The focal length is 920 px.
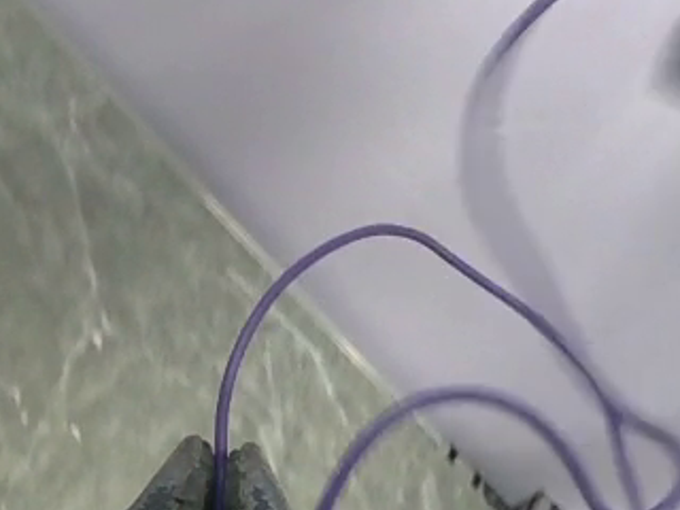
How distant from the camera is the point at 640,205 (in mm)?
674

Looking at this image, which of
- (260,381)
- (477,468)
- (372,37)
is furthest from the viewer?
(477,468)

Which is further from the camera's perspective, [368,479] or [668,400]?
[668,400]

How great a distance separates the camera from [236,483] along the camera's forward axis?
0.118 metres

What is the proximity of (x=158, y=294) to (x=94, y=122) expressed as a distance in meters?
0.165

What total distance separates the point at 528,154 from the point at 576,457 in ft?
0.833

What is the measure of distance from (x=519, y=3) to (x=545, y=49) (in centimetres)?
3.6

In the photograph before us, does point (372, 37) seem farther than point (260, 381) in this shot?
Yes

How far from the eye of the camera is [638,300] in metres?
0.695

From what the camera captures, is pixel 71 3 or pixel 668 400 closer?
pixel 668 400

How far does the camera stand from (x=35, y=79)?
0.706 metres

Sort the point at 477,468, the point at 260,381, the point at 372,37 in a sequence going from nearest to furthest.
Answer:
the point at 260,381 < the point at 372,37 < the point at 477,468

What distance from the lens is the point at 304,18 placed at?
72.5cm

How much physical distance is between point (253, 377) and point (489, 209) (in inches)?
8.77

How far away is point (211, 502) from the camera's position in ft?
0.366

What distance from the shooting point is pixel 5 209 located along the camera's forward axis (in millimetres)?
596

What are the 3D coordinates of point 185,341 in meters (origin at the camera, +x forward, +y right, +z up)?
(0.624, -0.107, -0.060)

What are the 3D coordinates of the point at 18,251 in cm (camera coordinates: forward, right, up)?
(57.9, -20.8, 0.2)

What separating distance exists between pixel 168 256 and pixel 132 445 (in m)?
0.176

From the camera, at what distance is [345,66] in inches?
28.59

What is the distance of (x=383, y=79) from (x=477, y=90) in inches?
2.85

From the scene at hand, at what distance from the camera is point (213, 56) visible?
0.766 metres

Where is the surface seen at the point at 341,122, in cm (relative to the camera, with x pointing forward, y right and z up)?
(74.2, -0.1, 10.3)
